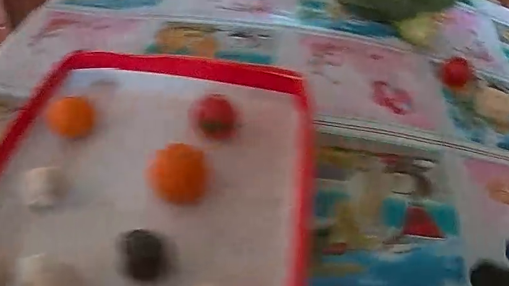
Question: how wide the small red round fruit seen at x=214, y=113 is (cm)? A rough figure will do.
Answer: 3

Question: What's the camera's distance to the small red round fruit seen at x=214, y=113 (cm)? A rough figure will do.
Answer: 24

